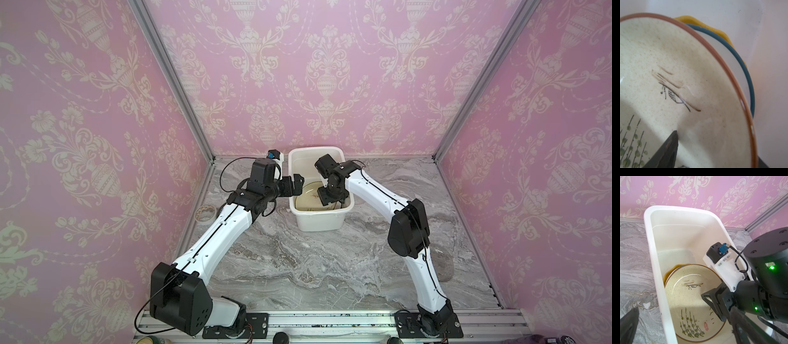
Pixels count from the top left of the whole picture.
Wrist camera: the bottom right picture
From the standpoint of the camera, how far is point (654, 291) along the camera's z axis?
0.29 m

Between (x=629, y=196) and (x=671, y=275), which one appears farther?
(x=629, y=196)

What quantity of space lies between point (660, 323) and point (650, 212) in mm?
288

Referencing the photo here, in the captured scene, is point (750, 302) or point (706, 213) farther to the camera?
point (706, 213)

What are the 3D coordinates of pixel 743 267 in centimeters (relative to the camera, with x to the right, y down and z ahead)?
(9.9, 1.9, 27.7)

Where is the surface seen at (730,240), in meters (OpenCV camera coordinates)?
(0.075, -0.055, 0.299)

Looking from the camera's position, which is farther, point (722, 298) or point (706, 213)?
point (706, 213)

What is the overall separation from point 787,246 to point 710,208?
459 mm

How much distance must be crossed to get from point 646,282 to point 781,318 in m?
0.32

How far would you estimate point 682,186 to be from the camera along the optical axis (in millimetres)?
350

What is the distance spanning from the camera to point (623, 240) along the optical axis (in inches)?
11.67

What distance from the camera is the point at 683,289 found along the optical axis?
0.28 m

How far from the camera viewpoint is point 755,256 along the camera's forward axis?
4.94 inches

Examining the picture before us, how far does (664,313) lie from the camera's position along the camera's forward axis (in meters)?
0.13

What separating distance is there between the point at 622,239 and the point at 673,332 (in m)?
0.35

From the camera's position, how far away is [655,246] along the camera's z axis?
168mm

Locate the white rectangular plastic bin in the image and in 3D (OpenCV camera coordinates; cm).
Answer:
[674, 237], at (-10.5, -7.7, 32.5)

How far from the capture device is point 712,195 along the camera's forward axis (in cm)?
43.8
